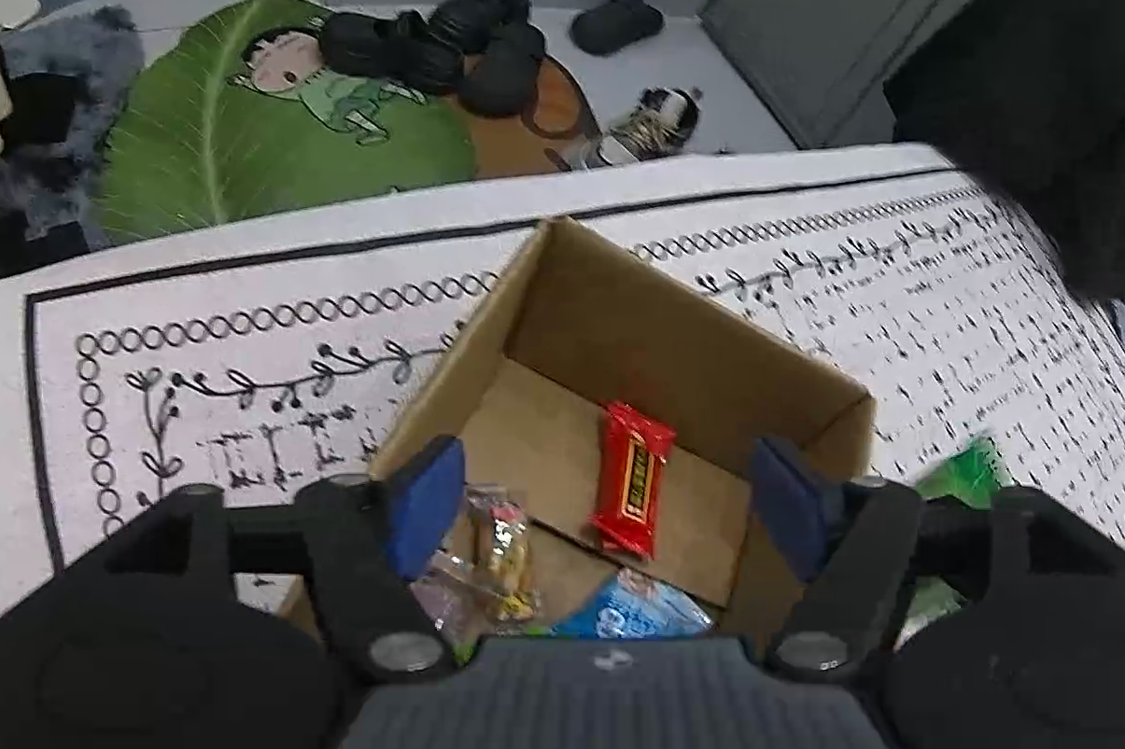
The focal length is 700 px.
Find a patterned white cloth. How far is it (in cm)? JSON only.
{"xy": [991, 331], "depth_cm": 48.4}
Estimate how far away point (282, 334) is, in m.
0.286
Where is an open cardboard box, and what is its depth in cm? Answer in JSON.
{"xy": [693, 331], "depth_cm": 27.6}
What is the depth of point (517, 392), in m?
0.315
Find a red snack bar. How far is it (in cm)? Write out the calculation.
Pixel: (632, 478)
Edges: (598, 475), (659, 486)
Apparent size = sqrt((659 - 598)**2 + (486 - 475)**2) = 62 px
Real size ~ 2.7 cm
Distance from the camera = focal length * real size / apparent size = 700 * 2.7 / 62 = 30.5 cm
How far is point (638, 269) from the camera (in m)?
0.268
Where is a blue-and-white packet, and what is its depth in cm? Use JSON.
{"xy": [637, 608], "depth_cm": 25.5}
